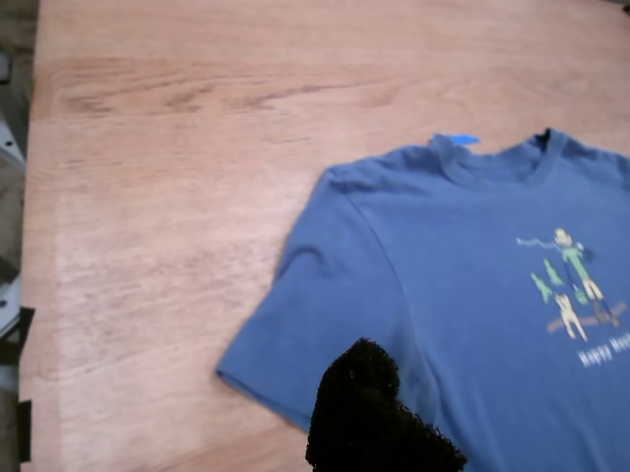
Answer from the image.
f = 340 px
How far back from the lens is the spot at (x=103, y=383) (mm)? 236
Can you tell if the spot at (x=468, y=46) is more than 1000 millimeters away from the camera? no
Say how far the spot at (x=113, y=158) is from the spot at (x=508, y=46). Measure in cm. 55.9
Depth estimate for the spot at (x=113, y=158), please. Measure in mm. 313
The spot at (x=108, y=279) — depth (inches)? 10.5
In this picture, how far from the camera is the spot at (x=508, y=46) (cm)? 51.8
